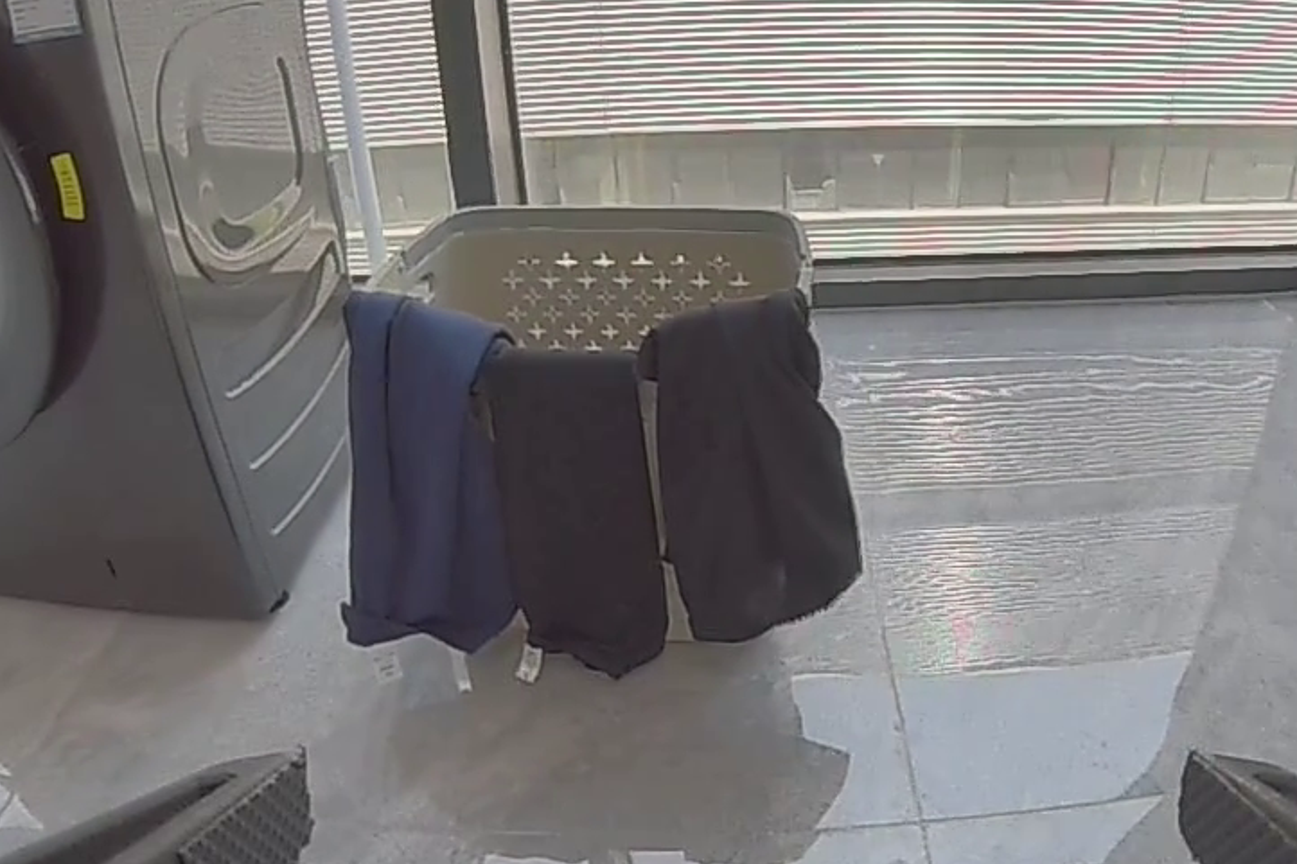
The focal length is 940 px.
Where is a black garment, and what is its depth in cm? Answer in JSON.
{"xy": [760, 521], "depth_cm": 69.0}
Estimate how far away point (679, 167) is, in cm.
149.2
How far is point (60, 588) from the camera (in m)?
0.85
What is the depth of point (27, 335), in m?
0.67
